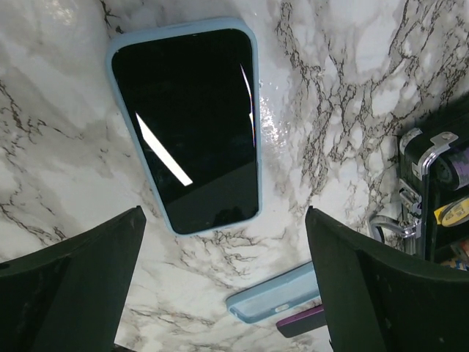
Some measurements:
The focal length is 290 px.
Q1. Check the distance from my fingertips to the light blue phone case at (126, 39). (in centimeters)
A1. 9.4

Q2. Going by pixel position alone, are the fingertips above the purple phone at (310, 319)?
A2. yes

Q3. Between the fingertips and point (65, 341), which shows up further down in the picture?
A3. point (65, 341)

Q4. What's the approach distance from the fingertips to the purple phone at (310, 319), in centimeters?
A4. 3.4

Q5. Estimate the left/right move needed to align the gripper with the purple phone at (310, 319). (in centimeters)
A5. 11.9 to the right

